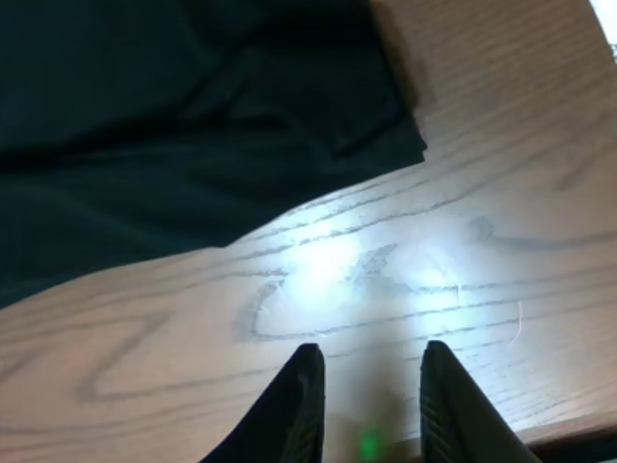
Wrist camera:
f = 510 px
Prompt: Work out how the tool tip must move in its own frame to touch the black cloth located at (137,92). (in cm) Round it. Say it as you would aloud.
Response: thirteen centimetres left, one centimetre up, twenty centimetres forward

